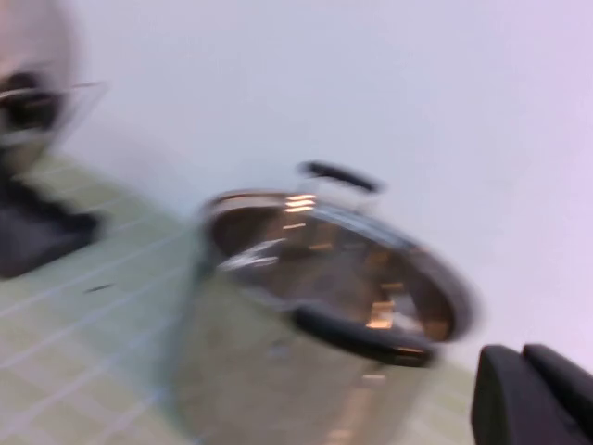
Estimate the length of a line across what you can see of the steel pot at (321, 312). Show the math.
True size ≈ 20.4 cm
Edge pixels: (187, 317), (471, 317)
Apparent size = 471 − 187 = 284 px
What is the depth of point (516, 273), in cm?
56.4
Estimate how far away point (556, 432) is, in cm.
8.3
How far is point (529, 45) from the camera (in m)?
0.497
